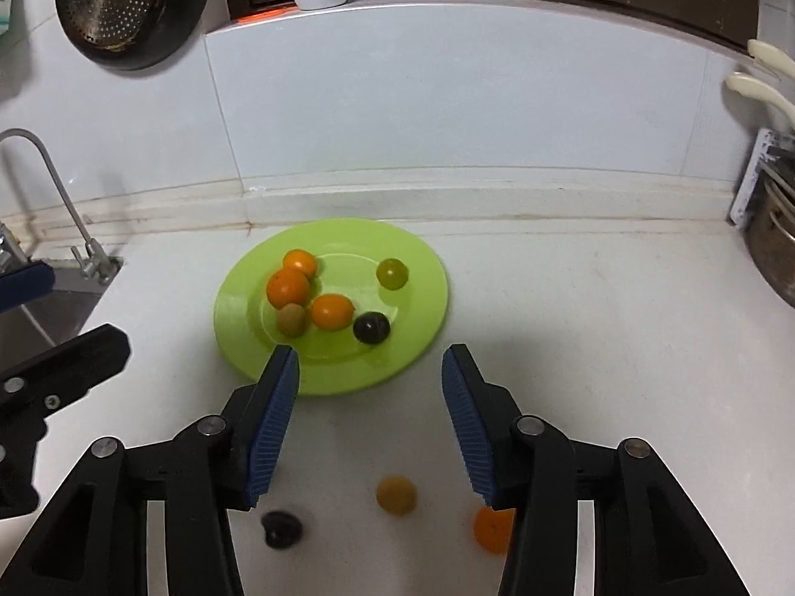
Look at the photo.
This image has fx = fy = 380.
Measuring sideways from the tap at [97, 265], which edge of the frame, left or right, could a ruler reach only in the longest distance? right
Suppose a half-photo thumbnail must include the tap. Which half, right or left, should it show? left
